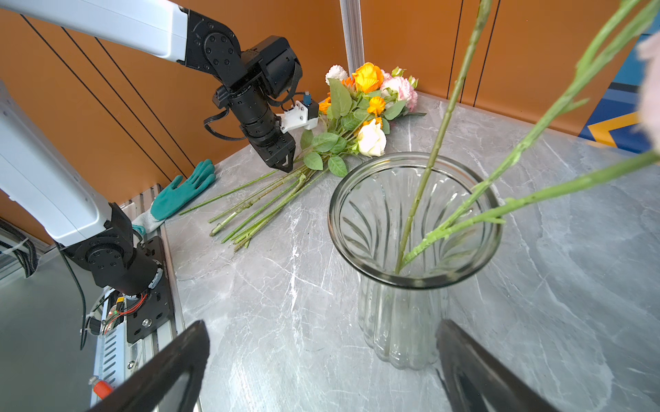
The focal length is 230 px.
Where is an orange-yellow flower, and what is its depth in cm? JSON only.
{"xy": [367, 76], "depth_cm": 52.1}
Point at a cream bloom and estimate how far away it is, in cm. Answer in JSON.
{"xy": [372, 140], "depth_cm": 47.3}
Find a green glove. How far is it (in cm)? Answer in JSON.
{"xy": [175, 195], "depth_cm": 57.4}
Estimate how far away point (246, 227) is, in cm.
46.9
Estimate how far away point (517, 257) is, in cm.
31.7
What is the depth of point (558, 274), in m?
0.29
